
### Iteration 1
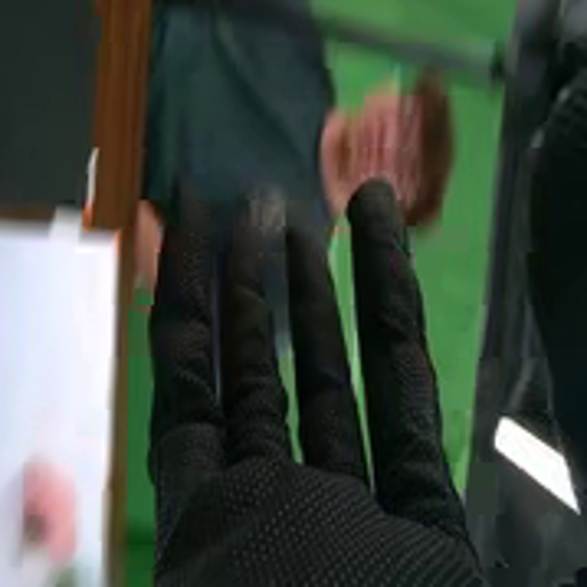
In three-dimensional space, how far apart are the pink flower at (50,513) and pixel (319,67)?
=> 30.8 inches
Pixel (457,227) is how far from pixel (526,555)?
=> 58.3 inches

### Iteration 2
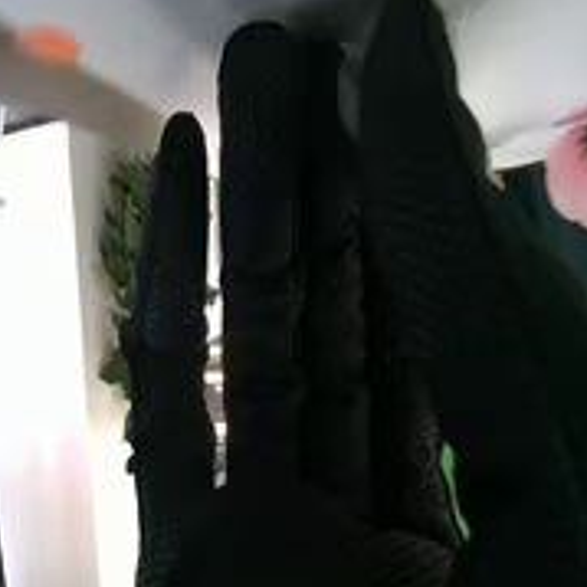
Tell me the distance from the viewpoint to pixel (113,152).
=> 106.7 inches

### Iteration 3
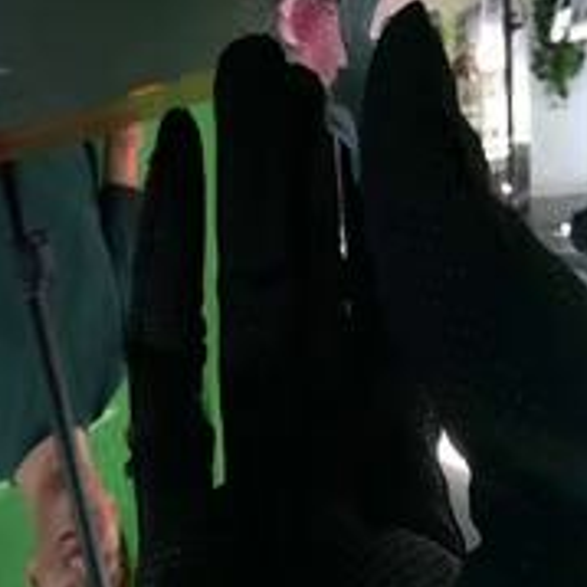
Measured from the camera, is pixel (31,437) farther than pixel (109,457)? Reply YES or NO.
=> NO
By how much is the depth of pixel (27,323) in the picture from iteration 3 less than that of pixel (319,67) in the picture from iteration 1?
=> 8.7 inches
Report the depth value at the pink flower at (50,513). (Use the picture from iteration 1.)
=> 9.9 inches
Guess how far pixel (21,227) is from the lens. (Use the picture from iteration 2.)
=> 92.1 inches
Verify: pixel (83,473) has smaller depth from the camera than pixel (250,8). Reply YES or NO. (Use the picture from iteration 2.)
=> NO
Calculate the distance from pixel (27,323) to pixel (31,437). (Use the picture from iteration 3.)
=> 5.8 inches
